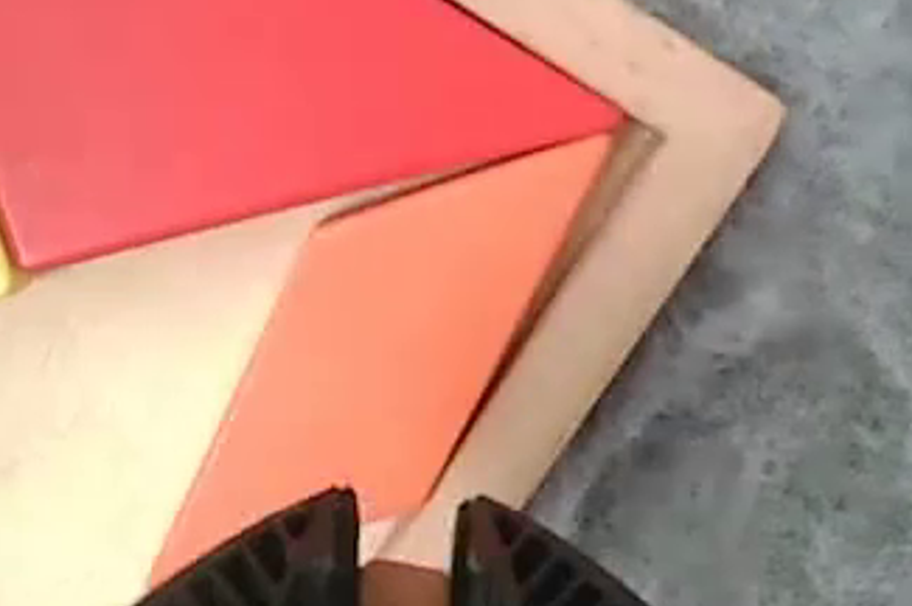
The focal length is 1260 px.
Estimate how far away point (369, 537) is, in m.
0.15
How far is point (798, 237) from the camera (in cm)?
14.7
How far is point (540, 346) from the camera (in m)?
0.14
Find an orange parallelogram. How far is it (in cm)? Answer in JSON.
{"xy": [402, 335], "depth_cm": 14.1}
